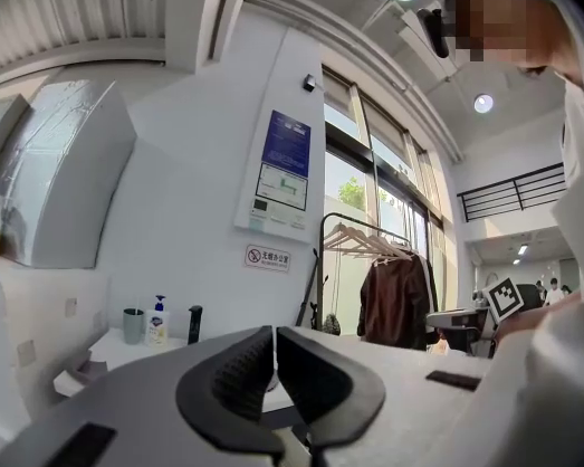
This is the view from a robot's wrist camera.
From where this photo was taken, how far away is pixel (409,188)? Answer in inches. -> 99.2 inches
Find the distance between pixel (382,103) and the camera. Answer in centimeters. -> 319.3 centimeters
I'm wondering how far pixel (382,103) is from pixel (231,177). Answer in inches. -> 170.6 inches
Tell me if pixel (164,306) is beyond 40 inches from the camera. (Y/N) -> N
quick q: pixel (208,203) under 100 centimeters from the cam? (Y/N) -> Y
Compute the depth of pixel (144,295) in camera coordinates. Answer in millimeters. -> 534 millimeters
